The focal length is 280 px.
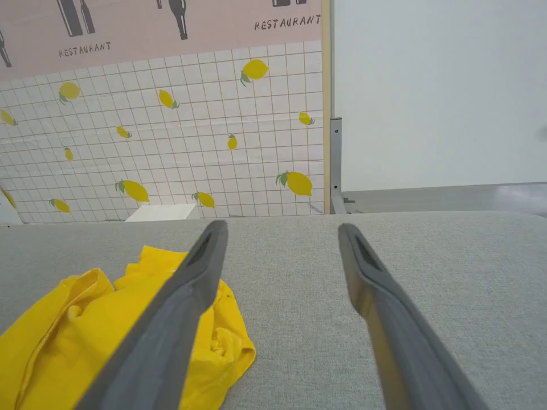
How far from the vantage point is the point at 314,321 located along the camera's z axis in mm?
257

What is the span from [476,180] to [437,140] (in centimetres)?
24.0

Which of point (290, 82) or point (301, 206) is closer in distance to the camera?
point (290, 82)

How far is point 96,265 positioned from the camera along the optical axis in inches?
14.37

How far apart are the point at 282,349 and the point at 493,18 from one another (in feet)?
3.680

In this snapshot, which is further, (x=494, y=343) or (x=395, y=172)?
(x=395, y=172)

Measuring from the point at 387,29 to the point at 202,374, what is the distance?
1.033 m

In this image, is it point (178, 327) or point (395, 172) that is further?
point (395, 172)

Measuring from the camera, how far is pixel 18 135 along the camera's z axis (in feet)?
3.131

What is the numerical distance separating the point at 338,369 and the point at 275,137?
0.745 metres

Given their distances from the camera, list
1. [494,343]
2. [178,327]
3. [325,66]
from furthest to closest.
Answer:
[325,66], [494,343], [178,327]

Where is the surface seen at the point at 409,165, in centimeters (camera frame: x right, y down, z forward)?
(52.0, -14.8, 106.6)

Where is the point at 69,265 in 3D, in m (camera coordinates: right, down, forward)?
(-0.272, 0.082, 0.370)

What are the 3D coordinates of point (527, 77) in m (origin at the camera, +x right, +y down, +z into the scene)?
(0.829, -0.418, 0.884)

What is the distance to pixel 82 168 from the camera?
3.265 feet

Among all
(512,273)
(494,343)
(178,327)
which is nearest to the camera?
(178,327)

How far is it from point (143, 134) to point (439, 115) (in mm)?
1008

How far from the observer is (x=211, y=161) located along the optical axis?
93.7 centimetres

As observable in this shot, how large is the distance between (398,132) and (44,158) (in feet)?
4.216

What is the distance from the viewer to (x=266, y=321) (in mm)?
261

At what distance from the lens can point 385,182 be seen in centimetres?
110.8

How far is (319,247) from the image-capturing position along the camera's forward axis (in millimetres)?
360

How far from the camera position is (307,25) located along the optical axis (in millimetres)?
732
